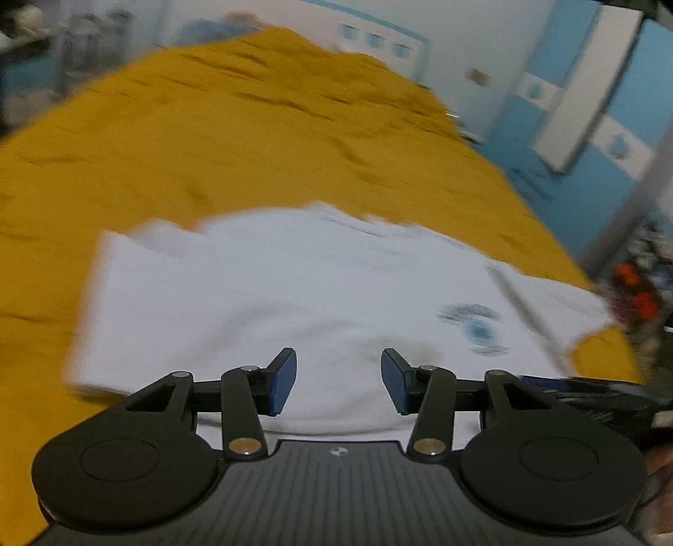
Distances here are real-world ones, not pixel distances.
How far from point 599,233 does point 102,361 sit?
6.556ft

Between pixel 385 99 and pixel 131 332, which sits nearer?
pixel 131 332

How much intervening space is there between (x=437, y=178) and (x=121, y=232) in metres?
0.70

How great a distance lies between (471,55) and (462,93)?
31.0cm

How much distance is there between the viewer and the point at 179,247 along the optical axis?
1.069 ft

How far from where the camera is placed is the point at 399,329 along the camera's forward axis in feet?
1.13

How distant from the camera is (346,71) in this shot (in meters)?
1.18

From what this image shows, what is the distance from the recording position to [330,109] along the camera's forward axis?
36.64 inches

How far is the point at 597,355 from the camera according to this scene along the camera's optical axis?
409mm

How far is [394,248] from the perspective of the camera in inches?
18.15

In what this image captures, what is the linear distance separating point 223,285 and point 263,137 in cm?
44.5

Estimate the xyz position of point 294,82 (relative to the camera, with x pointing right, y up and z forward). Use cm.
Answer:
(-17.2, 80.5, 108.0)

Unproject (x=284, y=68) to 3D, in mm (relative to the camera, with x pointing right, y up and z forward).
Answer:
(-217, 889, 1082)

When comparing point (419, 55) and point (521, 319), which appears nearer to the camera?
point (521, 319)

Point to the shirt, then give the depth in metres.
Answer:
(295, 294), 0.334 metres

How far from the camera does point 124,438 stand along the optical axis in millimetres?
54

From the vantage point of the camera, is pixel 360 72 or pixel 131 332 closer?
pixel 131 332

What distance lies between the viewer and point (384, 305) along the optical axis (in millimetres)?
366
